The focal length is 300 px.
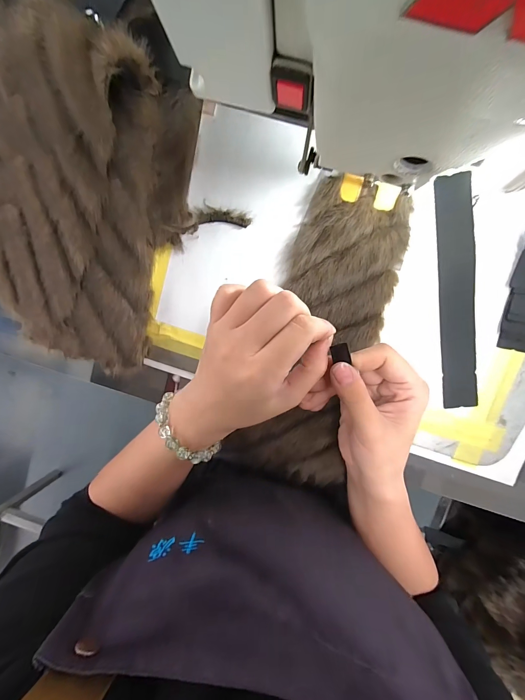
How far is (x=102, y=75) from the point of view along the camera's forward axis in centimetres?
20.9

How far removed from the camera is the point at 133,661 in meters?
0.14

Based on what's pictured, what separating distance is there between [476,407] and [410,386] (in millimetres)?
124

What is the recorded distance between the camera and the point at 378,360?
204 millimetres

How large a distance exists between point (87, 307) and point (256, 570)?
0.864 feet

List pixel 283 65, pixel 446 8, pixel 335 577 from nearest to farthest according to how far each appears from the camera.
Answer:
pixel 446 8 < pixel 283 65 < pixel 335 577

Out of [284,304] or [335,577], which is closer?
[284,304]

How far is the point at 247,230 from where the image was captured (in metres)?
0.28

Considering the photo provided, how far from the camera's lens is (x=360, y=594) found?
0.733 feet

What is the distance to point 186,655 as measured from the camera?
5.72 inches

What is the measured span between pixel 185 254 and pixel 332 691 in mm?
311

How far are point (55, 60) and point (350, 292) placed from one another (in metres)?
0.27

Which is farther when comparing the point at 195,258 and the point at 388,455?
the point at 195,258

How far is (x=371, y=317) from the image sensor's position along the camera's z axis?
0.26 m

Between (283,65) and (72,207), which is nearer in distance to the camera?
(283,65)

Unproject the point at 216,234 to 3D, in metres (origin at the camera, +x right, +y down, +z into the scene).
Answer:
(-0.042, -0.107, 0.277)

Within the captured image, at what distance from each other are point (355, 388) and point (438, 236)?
16.9 centimetres

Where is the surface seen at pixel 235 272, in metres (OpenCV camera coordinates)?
(-0.025, -0.073, 0.281)

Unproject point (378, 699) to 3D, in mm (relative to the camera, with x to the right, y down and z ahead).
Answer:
(61, 184, 158)

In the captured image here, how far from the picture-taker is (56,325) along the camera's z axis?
0.28m

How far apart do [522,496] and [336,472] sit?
0.39 metres

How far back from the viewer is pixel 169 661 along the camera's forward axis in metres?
0.14

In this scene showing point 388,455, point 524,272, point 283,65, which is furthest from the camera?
point 524,272
